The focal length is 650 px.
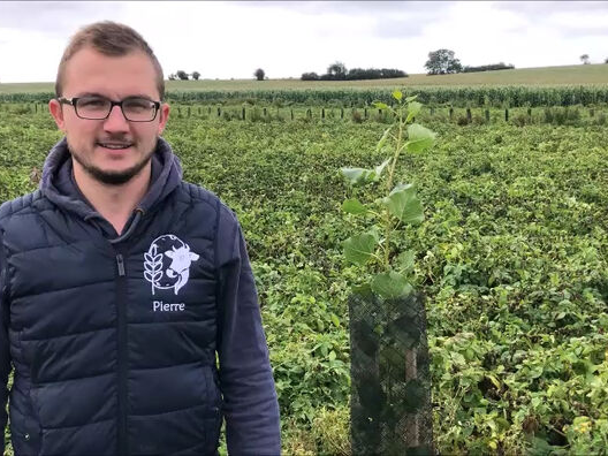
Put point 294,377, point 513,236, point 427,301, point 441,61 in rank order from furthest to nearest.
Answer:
point 441,61 > point 513,236 > point 427,301 > point 294,377

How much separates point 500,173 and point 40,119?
27174mm

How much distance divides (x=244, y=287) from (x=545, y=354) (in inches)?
124

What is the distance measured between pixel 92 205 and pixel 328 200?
863 cm

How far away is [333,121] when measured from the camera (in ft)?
97.0

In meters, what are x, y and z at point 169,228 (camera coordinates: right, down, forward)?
(-0.38, 0.00, 1.84)

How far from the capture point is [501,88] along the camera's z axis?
44456mm

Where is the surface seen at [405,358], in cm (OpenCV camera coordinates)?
(38, 49, 244)

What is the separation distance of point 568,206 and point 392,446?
24.8 ft

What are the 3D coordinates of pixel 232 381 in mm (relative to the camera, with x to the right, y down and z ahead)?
(-215, 459, 1943)

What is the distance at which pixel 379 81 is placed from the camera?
67980mm

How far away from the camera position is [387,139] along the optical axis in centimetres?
269

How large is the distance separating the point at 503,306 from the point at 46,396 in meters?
4.36

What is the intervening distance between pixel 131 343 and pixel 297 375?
111 inches

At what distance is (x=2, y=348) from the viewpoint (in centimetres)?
181

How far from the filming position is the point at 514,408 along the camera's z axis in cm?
395

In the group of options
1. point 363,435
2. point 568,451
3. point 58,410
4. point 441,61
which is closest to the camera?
point 58,410

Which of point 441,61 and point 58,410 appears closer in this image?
point 58,410

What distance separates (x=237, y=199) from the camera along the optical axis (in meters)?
10.9

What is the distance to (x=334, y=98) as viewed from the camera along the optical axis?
1928 inches

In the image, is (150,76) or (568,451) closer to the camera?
(150,76)

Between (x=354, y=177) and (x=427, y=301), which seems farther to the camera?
(x=427, y=301)

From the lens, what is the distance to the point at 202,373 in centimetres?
186
